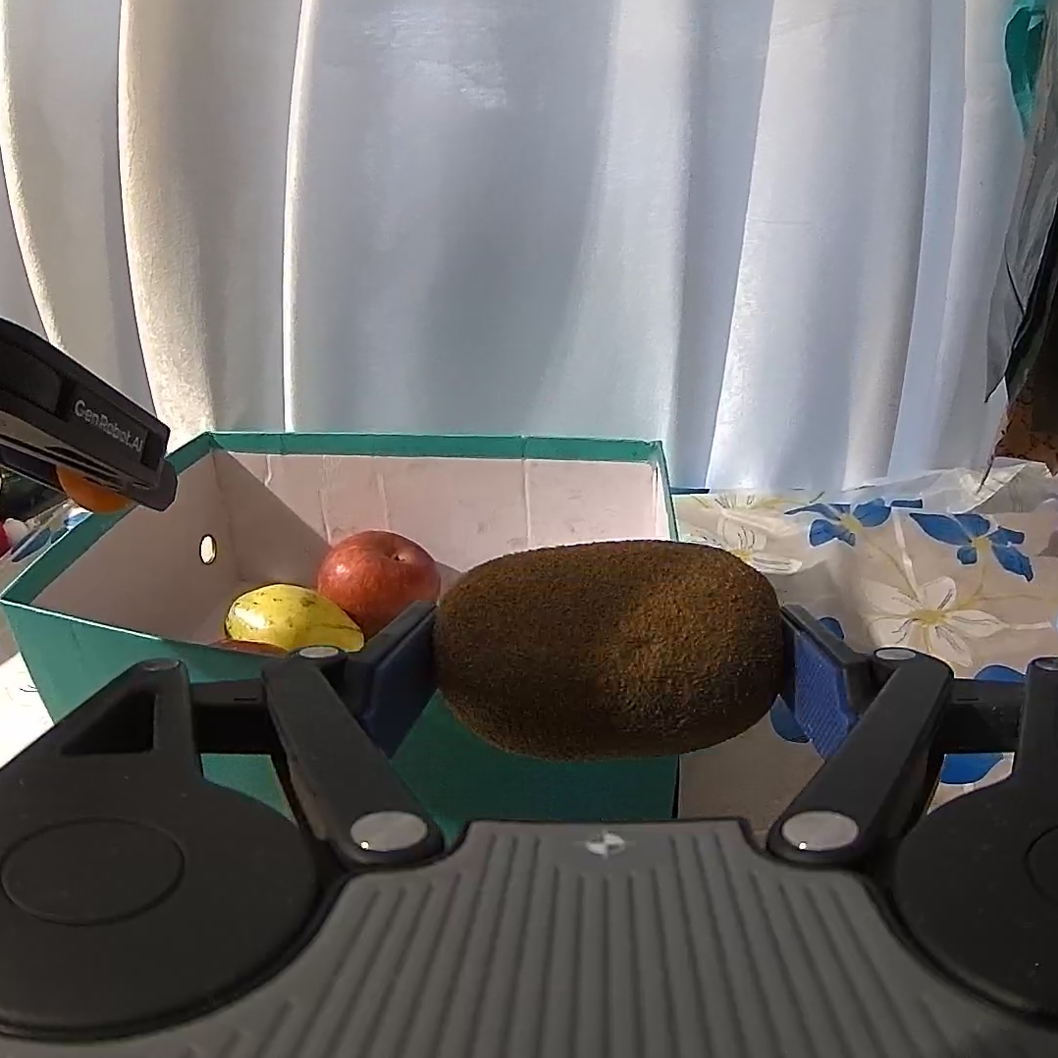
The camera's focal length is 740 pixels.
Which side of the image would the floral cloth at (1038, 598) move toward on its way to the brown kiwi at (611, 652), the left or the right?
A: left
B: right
A: left
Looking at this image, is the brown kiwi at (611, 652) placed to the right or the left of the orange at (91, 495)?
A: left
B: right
B: right
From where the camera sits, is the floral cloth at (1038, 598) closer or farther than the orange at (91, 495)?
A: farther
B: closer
A: farther
